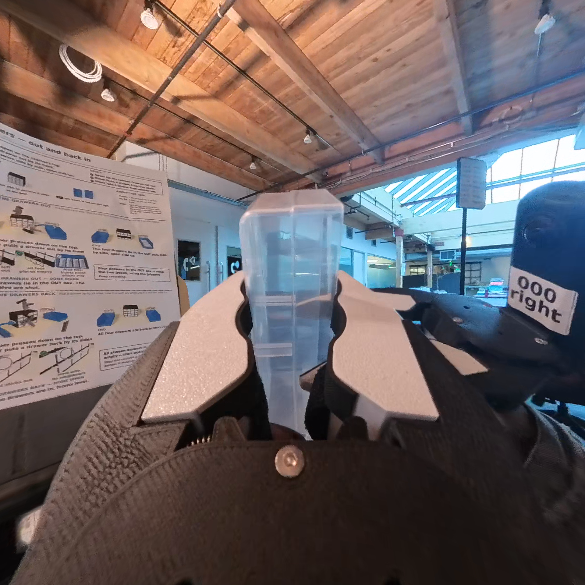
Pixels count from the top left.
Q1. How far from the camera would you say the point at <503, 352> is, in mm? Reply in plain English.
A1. Around 129 mm.

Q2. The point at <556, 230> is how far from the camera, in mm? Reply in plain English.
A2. Close to 125 mm.

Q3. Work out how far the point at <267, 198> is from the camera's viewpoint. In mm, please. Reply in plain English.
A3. Somewhere near 110 mm.

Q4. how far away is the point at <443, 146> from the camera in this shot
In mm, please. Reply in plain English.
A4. That's 3675 mm.

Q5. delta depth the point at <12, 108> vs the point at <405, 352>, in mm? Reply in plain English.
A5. 3236 mm more distance.

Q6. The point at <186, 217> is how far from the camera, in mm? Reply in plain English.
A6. About 4831 mm from the camera.

